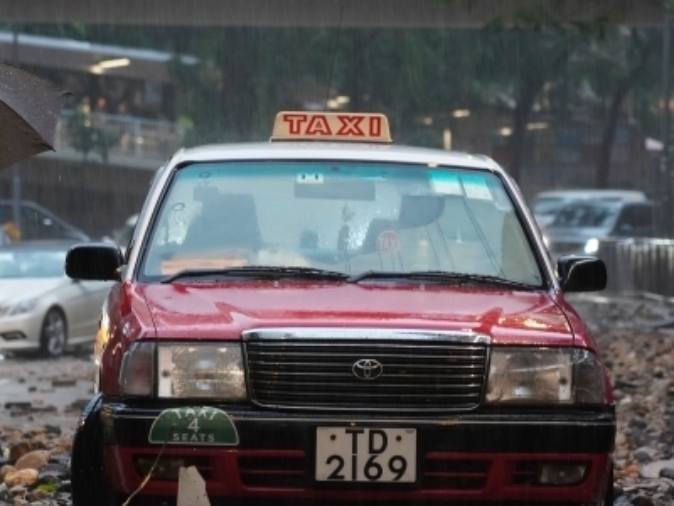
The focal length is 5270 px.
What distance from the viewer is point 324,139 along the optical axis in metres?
23.8

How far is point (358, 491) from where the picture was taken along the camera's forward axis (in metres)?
18.5

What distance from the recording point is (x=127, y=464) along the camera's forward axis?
1873cm

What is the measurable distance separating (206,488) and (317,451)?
0.42 metres

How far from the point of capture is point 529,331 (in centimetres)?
1914

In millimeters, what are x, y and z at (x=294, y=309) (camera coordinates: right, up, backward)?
(-157, -206, -19214)

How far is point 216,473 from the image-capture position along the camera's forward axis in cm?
1862

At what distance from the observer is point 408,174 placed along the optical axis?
21.9 m

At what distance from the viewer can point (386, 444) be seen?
18.5m

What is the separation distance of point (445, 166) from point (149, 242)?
1615 mm

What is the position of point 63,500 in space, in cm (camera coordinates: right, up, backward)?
(-130, -117, -2494)

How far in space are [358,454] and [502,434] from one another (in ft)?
1.85

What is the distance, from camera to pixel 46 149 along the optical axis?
20318 millimetres

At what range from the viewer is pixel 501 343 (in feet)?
62.0

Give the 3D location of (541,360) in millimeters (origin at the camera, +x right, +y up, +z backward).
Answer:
(737, -385, -18967)

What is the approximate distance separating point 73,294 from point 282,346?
37.4m

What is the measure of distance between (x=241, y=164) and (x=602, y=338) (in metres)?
39.6

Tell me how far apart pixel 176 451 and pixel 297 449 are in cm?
45
